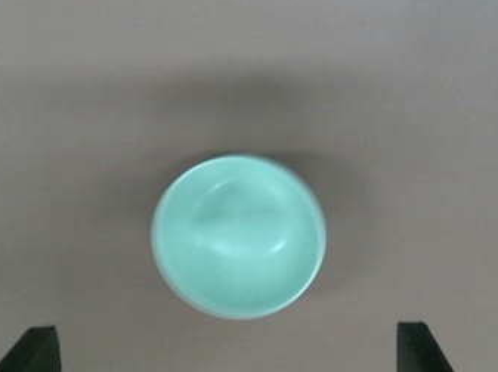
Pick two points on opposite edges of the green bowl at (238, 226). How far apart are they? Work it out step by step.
Real size ≈ 13.7 cm
Opposite edges: (152, 236), (325, 236)
Apparent size = 325 - 152 = 173 px
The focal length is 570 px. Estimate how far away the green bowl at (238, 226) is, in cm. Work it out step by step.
Depth = focal length · real size / apparent size = 570 · 13.7 / 173 = 45.1 cm
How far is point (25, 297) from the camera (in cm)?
53.7
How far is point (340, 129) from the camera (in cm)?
47.8
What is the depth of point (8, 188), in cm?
51.5
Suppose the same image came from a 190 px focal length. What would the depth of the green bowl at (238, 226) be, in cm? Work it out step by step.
Depth = focal length · real size / apparent size = 190 · 13.7 / 173 = 15.0 cm
